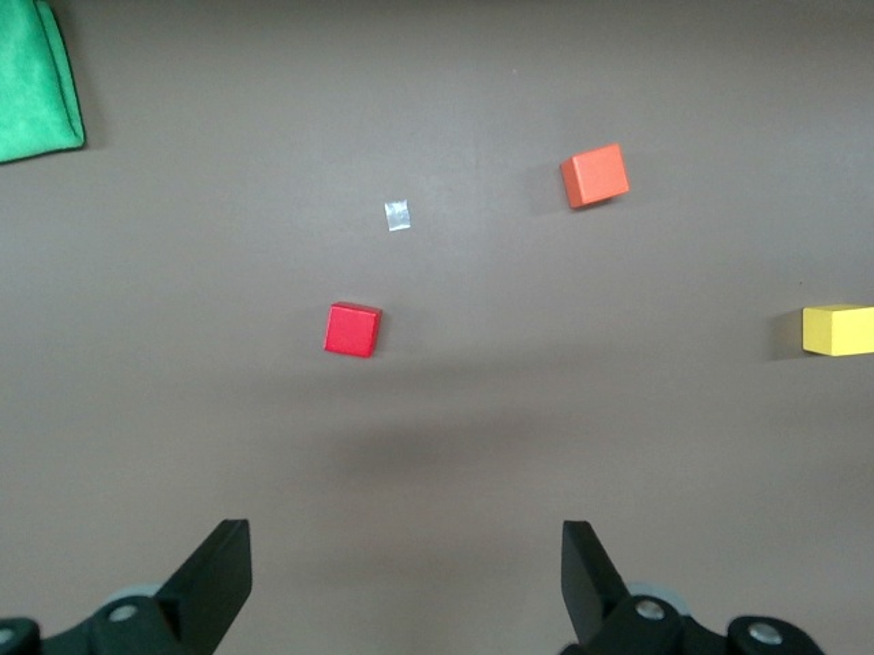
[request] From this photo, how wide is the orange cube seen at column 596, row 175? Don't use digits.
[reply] six centimetres
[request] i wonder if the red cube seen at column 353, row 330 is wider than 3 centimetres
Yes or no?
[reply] yes
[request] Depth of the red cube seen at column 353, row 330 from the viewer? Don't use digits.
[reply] fifty-four centimetres
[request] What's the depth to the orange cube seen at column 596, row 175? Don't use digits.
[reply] fifty-three centimetres
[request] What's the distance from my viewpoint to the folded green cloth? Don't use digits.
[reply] fifty-three centimetres
